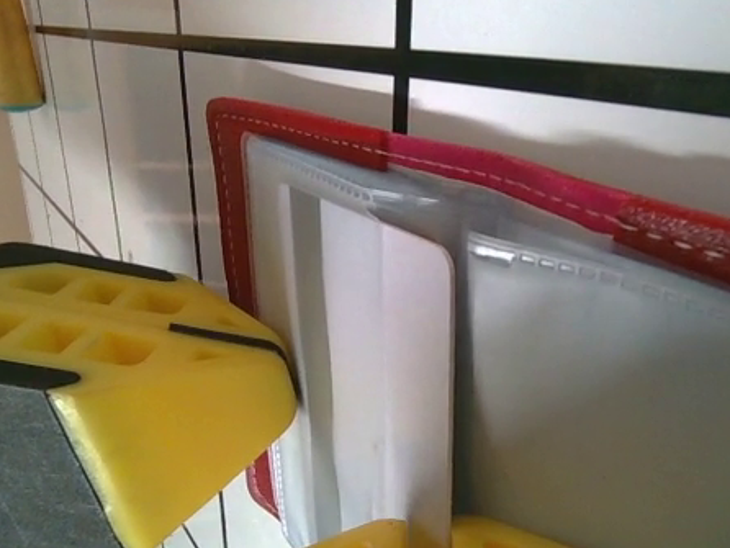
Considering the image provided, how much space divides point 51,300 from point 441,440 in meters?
0.087

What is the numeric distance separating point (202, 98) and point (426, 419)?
11.8cm

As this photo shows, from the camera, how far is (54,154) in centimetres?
37.8

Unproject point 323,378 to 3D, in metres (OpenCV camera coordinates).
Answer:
(-0.007, 0.018, 0.113)

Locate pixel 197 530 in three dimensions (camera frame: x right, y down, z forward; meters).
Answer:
(-0.069, 0.106, 0.265)

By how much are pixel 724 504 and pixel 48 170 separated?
0.424 metres

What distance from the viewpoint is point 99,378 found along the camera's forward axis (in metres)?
0.107

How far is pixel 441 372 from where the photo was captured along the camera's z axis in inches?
3.14

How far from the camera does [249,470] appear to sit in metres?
0.175

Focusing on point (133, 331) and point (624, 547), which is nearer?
point (624, 547)

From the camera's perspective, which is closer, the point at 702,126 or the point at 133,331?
the point at 702,126

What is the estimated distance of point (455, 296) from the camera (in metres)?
0.079

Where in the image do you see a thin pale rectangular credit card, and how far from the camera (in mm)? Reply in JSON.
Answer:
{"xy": [419, 388], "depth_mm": 84}

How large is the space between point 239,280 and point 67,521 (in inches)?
2.26

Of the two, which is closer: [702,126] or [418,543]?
[702,126]

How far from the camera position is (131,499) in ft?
0.356

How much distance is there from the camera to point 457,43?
0.087 meters

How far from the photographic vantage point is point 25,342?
0.116 meters
